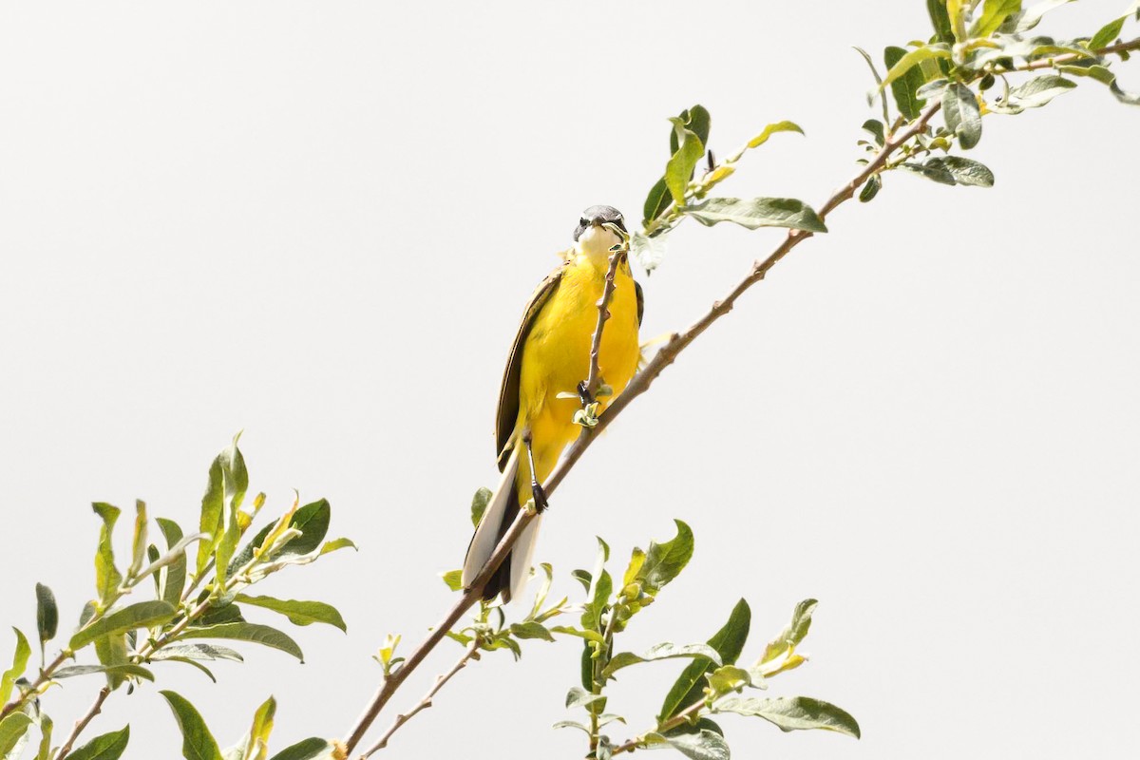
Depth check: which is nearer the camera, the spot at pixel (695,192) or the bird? the spot at pixel (695,192)
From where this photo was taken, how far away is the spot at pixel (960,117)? 0.397 meters
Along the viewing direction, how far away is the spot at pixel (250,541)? 0.434 meters
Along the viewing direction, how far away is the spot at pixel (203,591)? 0.424 meters
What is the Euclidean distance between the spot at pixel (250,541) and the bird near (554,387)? 0.213 meters
